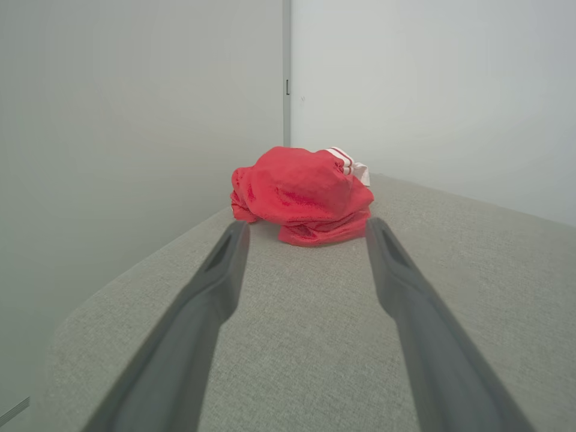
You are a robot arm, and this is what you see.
Question: In this photo, does the point at x=473, y=68 lie less than 0.3m from the point the shot was taken from?
Answer: Nope

Question: Depth check: is the point at x=120, y=363 in front of the point at x=353, y=273 from the camera's point of view?
Answer: Yep

Question: Can you measure the point at x=473, y=68 to the point at x=353, y=273? Round it.
Answer: 0.49m

Question: Give the depth of the point at x=132, y=254 relative to the camera. Round it.
Answer: 0.56m

Question: Let me check the distance from the point at x=108, y=262 to the point at x=545, y=99. Round it.
Answer: 0.82m

Question: I'd like the distance from the camera to the point at x=545, y=99. Round it.
Answer: 0.46m

